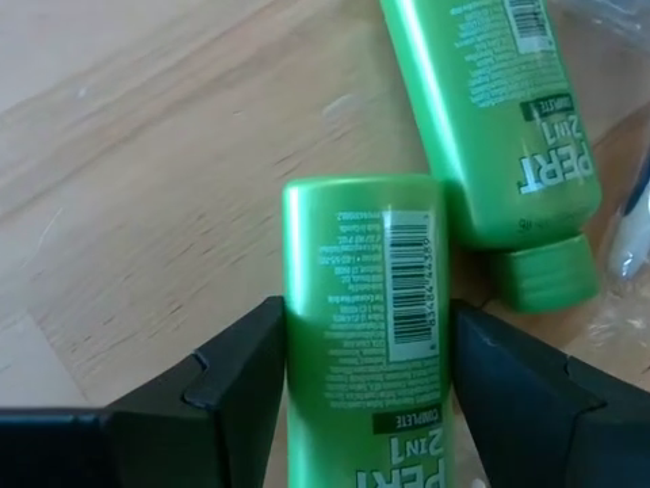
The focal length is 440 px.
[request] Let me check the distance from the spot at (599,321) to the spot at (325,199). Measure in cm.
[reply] roughly 8.3 cm
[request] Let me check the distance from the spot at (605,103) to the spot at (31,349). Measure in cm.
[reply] roughly 15.4 cm
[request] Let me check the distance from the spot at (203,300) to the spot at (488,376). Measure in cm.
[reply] roughly 6.3 cm
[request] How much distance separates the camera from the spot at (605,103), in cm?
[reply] roughly 11.6 cm
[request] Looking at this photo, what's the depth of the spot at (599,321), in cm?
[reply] roughly 11.5 cm
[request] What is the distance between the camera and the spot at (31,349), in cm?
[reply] roughly 9.7 cm
